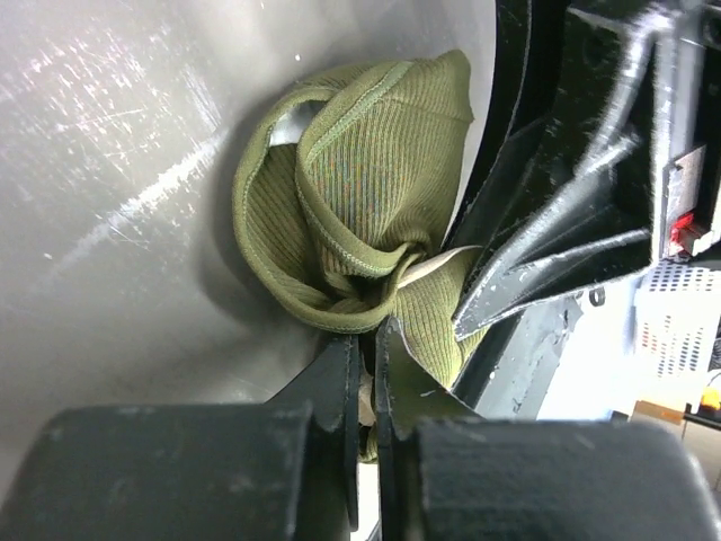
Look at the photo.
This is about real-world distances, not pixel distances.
- What distance is there between the point at (6, 293) and the point at (530, 232)?
- 13.4 cm
- camera to the point at (470, 184) distance pls
- 17.2 cm
- Tell me how far into the scene the point at (308, 301) sits, measured from the camera.
- 12.5 cm
- Estimate how far from the lens the point at (530, 232) is.
- 13.9 cm
- Do you think the point at (650, 354) or the point at (453, 131) is closer to the camera?
- The point at (453, 131)
- Going by depth from the camera, is the point at (6, 293) the nearer one relative to the point at (584, 263)? True or false?
- True
- Measure the straight-line distance from the point at (453, 131) to the point at (584, 263).
- 7.0 cm
